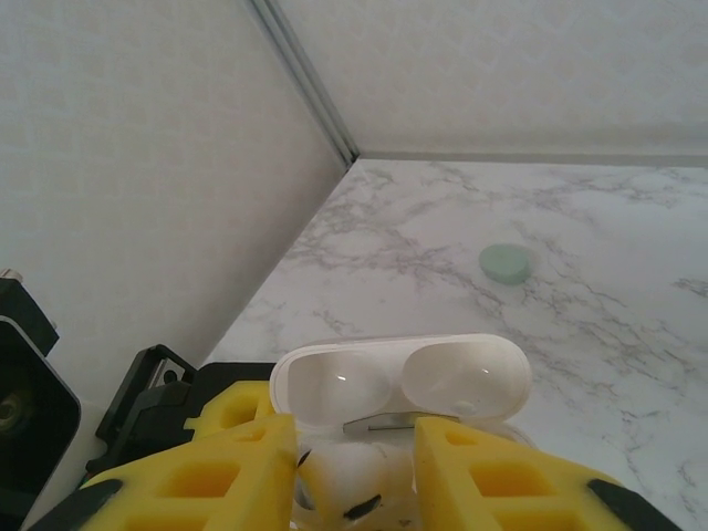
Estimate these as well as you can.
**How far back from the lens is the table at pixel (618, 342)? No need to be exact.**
Relative to the camera, the table at pixel (618, 342) sits at a depth of 0.42 meters.

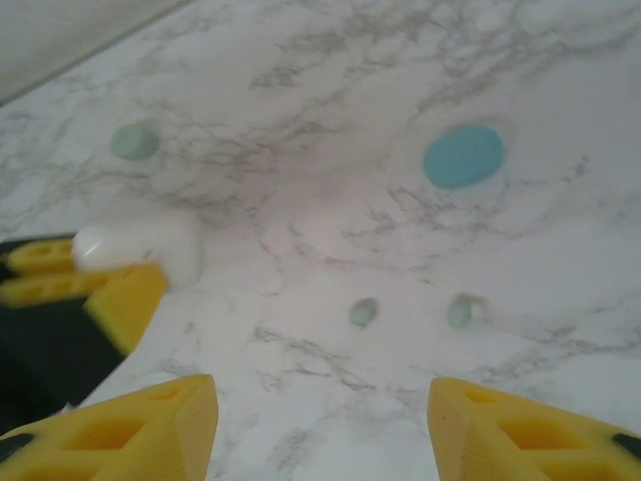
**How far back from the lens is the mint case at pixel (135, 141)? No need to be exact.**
Relative to the camera, the mint case at pixel (135, 141) sits at a depth of 0.47 meters.

